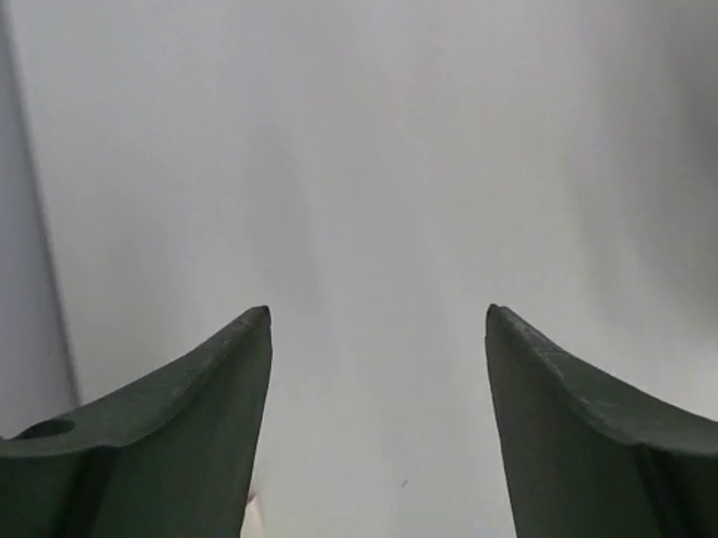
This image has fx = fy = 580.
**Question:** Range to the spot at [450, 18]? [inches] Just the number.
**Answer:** 14.0

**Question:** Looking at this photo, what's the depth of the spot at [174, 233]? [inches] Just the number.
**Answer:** 15.9

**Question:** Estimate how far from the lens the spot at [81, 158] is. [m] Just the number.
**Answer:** 0.419

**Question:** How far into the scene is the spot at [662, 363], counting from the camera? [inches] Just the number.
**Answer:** 13.1

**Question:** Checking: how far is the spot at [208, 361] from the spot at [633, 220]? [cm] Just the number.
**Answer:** 30.0

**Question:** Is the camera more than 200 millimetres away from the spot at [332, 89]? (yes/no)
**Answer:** yes

